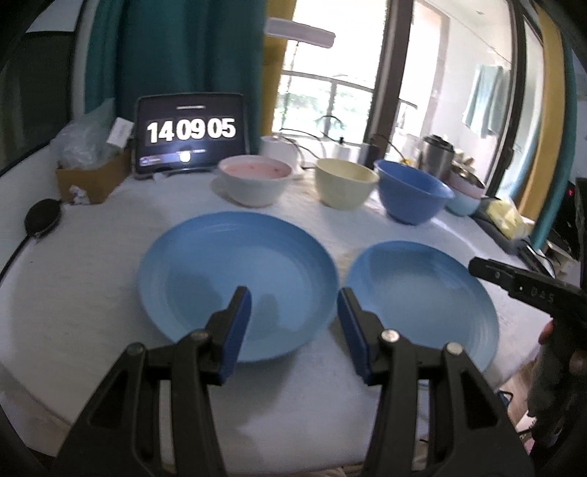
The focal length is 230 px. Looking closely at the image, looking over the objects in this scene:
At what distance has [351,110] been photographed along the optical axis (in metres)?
1.891

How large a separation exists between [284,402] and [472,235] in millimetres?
508

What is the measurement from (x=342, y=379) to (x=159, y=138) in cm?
48.8

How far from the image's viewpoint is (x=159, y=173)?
0.373m

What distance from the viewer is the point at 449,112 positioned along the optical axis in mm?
1761

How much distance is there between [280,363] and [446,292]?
22.2 cm

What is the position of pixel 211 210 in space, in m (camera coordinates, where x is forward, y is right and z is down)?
(0.322, -0.121, -0.040)

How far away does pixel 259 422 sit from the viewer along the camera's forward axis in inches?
4.61

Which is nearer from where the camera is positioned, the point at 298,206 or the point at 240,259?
the point at 240,259

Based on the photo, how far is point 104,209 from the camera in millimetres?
278

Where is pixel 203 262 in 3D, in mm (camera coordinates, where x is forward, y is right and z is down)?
(228, -95, 28)

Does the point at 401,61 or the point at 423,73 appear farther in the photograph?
the point at 423,73

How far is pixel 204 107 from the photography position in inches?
15.72

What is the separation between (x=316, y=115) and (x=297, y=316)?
82.04 inches

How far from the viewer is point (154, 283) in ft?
0.588

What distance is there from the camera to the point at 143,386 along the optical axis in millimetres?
49

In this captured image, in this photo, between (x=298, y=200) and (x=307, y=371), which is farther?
(x=298, y=200)
